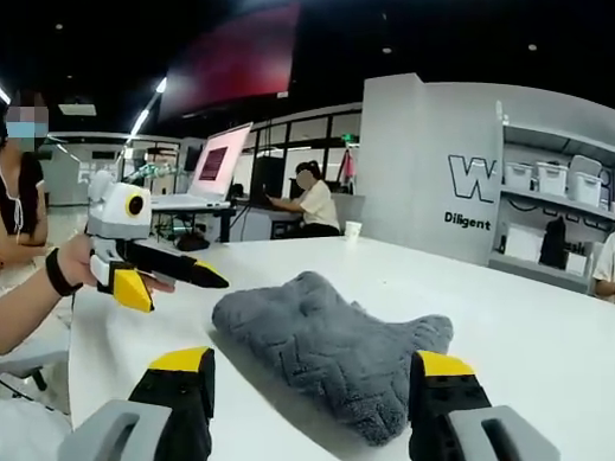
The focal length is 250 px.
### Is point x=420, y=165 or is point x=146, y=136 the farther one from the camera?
point x=146, y=136

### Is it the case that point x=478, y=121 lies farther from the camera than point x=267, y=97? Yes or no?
yes

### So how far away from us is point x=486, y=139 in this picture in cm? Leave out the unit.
203

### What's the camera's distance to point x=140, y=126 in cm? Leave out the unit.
451

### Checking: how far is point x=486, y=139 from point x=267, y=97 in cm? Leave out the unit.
254

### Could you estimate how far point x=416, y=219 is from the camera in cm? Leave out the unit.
263

